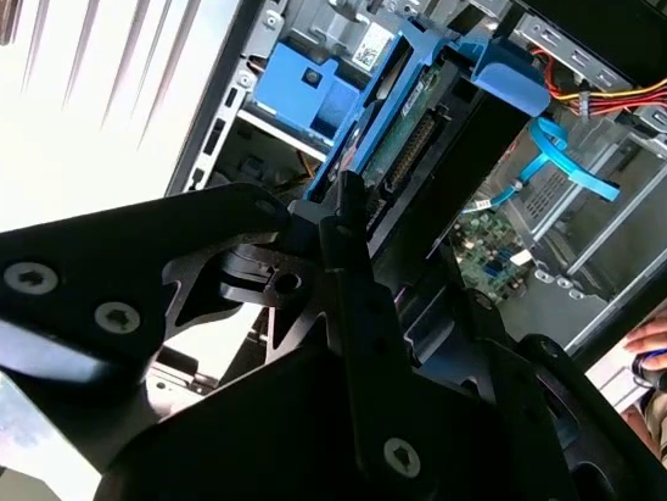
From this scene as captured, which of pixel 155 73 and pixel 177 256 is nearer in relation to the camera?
pixel 177 256

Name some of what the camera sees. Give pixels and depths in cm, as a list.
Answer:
- disk (409,149): 13.9 cm

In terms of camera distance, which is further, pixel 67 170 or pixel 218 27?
pixel 67 170

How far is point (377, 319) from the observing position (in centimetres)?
9.0

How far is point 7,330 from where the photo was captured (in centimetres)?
6.4

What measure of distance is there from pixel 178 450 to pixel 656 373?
0.646m

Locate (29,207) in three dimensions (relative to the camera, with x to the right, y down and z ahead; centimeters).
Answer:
(-33.6, -4.7, 54.3)

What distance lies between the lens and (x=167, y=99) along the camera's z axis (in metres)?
0.476

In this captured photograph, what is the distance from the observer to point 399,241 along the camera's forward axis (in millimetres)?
140

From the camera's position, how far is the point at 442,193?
5.28 inches

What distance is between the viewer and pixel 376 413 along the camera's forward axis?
71mm

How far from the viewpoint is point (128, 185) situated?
52.4cm

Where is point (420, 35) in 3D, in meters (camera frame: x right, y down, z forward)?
(0.030, -0.073, 0.164)

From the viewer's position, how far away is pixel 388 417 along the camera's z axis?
2.82 inches

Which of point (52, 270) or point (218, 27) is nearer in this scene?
point (52, 270)

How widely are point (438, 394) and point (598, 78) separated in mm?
280

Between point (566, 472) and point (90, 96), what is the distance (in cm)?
52.2

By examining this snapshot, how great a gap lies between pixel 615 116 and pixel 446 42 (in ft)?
0.857
